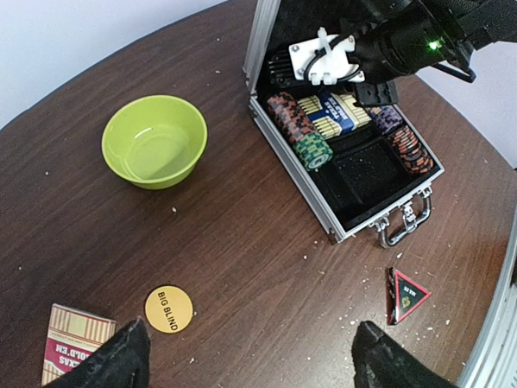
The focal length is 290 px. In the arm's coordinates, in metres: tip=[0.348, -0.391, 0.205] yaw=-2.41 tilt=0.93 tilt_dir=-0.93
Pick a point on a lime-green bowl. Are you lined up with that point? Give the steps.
Lime-green bowl: at (155, 137)
Going straight down, the gripper lands at: (226, 336)
Error right in the picture: about -0.094 m
Error up in the picture: about 0.215 m
Picture right, in the arm's axes = (cos(yaw), sin(yaw)) = (cos(-2.41), sin(-2.41)) = (-0.744, -0.668)
Picture up, in the arm's axes = (-sin(yaw), cos(yaw)) = (0.668, -0.744)
Move = error right * picture right + error up * picture up = -0.094 * (-0.744, -0.668) + 0.215 * (0.668, -0.744) = (0.214, -0.097) m
New position = tip + move = (0.348, -0.391) + (0.214, -0.097) = (0.562, -0.488) m
Distance to move = sqrt(0.214^2 + (-0.097)^2) = 0.235 m
Lined up (within 0.02 m)? 0.235 >= 0.02, so no
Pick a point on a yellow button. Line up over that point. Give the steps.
Yellow button: at (168, 306)
Going straight down, the gripper lands at: (226, 336)
Error right in the picture: about -0.058 m
Error up in the picture: about 0.027 m
Picture right, in the arm's axes = (cos(yaw), sin(yaw)) = (cos(-2.41), sin(-2.41)) = (-0.744, -0.668)
Picture up, in the arm's axes = (-sin(yaw), cos(yaw)) = (0.668, -0.744)
Move = error right * picture right + error up * picture up = -0.058 * (-0.744, -0.668) + 0.027 * (0.668, -0.744) = (0.061, 0.019) m
New position = tip + move = (0.348, -0.391) + (0.061, 0.019) = (0.409, -0.372) m
Distance to move = sqrt(0.061^2 + 0.019^2) = 0.064 m
Lined up already (within 0.02 m)? 0.064 >= 0.02, so no
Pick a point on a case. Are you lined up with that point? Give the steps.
Case: at (360, 188)
Going straight down, the gripper lands at: (226, 336)
Error right in the picture: about 0.160 m
Error up in the picture: about 0.169 m
Picture right, in the arm's axes = (cos(yaw), sin(yaw)) = (cos(-2.41), sin(-2.41)) = (-0.744, -0.668)
Picture up, in the arm's axes = (-sin(yaw), cos(yaw)) = (0.668, -0.744)
Move = error right * picture right + error up * picture up = 0.160 * (-0.744, -0.668) + 0.169 * (0.668, -0.744) = (-0.006, -0.233) m
New position = tip + move = (0.348, -0.391) + (-0.006, -0.233) = (0.342, -0.624) m
Distance to move = sqrt((-0.006)^2 + (-0.233)^2) = 0.233 m
Lined up (within 0.02 m)? 0.233 >= 0.02, so no
